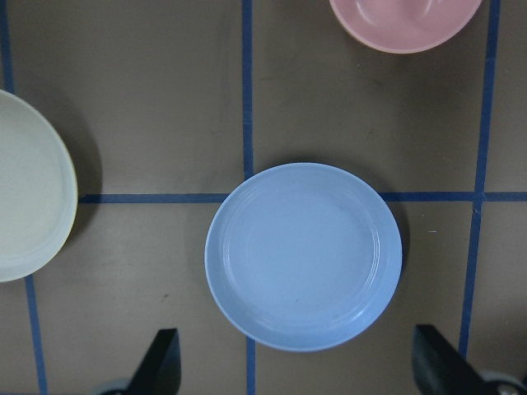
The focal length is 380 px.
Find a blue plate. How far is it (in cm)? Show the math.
Position in the image: (302, 247)
Edges: (205, 257), (401, 257)
Size in pixels = 401 - 205 = 196 px
Physical size ≈ 19.9 cm
Distance = focal length × physical size / size in pixels = 380 × 19.9 / 196 = 38.6 cm
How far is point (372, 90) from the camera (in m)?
0.380
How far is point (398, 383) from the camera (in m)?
0.435
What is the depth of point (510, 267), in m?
0.408
